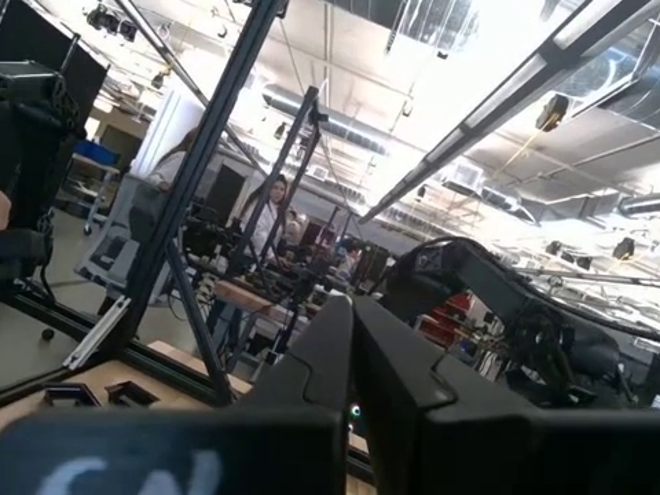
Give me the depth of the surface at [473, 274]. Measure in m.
Close to 0.513 metres.
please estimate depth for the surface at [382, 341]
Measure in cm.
I'd say 8.0 centimetres.
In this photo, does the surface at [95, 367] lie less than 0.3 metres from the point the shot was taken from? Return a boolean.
false
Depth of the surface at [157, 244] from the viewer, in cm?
The depth is 72.9 centimetres.
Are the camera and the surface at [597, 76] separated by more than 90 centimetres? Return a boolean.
true
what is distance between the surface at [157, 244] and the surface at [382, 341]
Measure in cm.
Looks like 71.5 centimetres.
